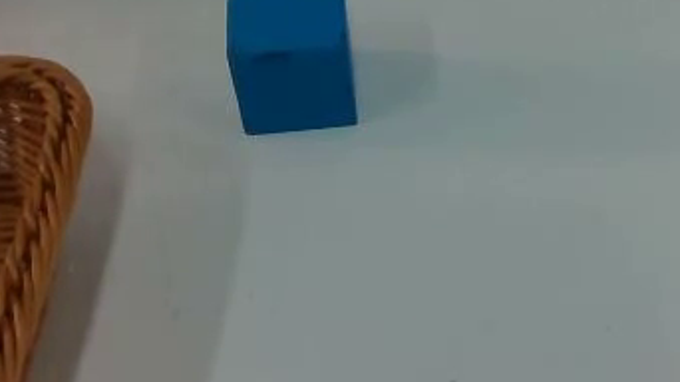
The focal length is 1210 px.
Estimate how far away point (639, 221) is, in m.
0.491
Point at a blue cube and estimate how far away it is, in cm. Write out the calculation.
Position in the image: (291, 50)
Edge pixels: (226, 58), (351, 45)
Span in the image = √((351 − 226)² + (58 − 45)²) = 126 px
Actual span ≈ 5.1 cm
Distance from the camera = focal length × actual span / span in the image = 1210 × 5.1 / 126 = 49.0 cm
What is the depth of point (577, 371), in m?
0.446
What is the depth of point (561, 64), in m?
0.551
